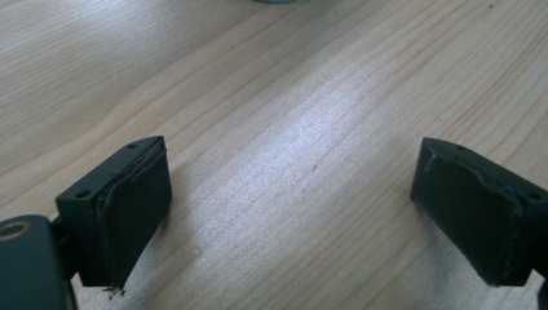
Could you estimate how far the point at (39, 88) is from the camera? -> The depth is 117 millimeters.
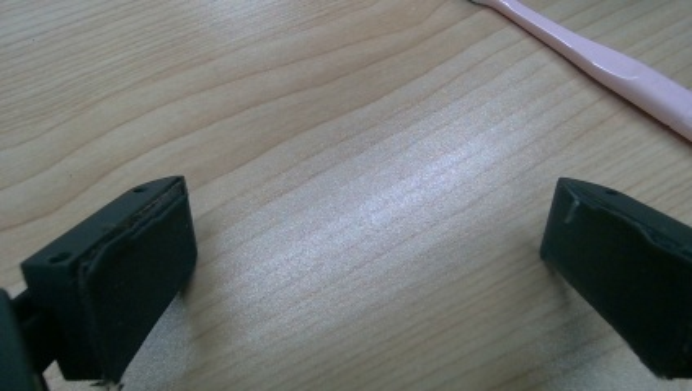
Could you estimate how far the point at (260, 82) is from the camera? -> The depth is 116 millimeters.
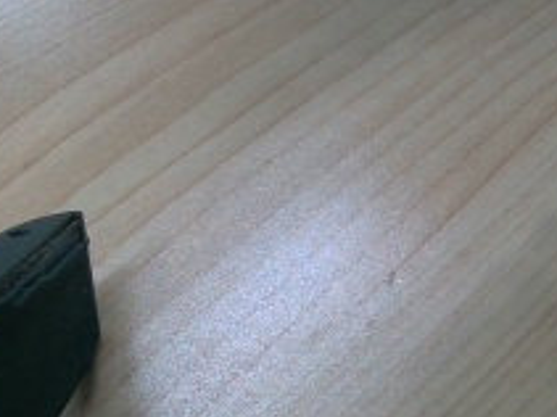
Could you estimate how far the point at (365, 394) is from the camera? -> The depth is 93 millimeters.
